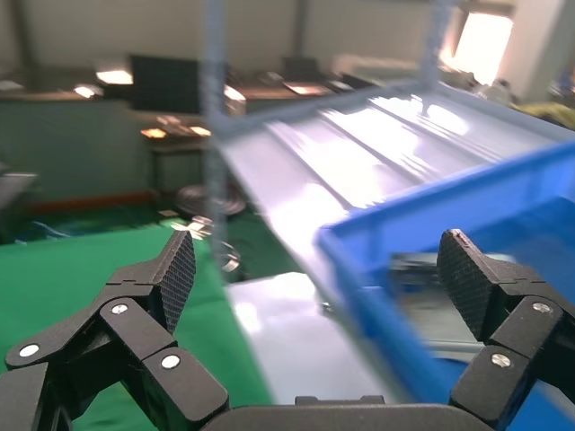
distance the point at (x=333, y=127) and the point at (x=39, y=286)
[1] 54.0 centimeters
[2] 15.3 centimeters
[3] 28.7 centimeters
1

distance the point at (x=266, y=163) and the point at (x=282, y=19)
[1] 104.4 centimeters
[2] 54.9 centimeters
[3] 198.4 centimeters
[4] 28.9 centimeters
3

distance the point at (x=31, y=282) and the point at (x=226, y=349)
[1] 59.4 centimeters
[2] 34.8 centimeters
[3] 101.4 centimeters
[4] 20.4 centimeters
2

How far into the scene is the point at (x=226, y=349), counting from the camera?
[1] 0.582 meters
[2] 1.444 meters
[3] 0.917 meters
1

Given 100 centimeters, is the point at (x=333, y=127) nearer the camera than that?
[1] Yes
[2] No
1

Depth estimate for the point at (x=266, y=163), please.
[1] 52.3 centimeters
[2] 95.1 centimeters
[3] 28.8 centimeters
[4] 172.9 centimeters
1

